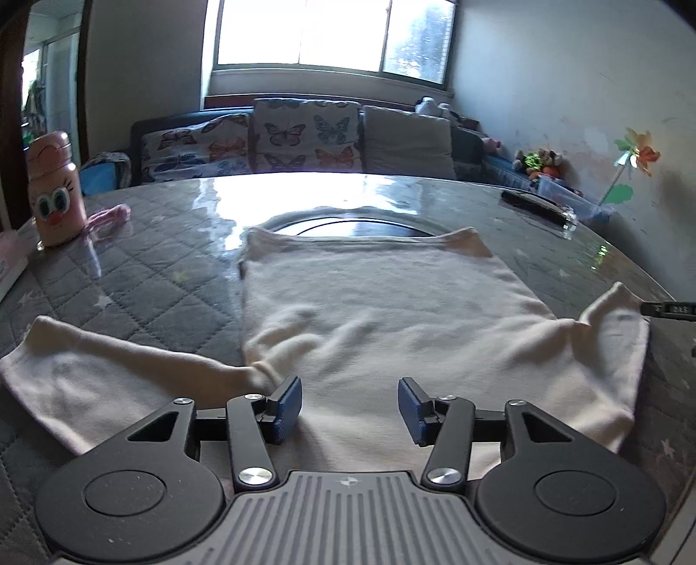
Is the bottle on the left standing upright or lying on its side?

Standing upright

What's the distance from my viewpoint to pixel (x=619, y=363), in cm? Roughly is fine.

24 centimetres

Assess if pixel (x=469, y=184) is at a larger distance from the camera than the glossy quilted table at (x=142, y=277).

Yes

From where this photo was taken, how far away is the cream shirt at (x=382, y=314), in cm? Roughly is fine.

27 centimetres

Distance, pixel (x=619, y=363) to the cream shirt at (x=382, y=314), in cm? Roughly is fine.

25 centimetres

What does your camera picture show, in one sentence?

It shows a cream long-sleeved garment laid out on a glossy grey table in front of my gripper, with a sofa and a window in the background.

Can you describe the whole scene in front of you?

A cream long-sleeved garment is spread out on a shiny, grey quilted-pattern table, with my black gripper in the foreground. A pink bottle with a cartoon face stands on the left, and a colourful pinwheel and a dark elongated object are on the right. Behind the table is a sofa with butterfly-patterned cushions under a bright window.

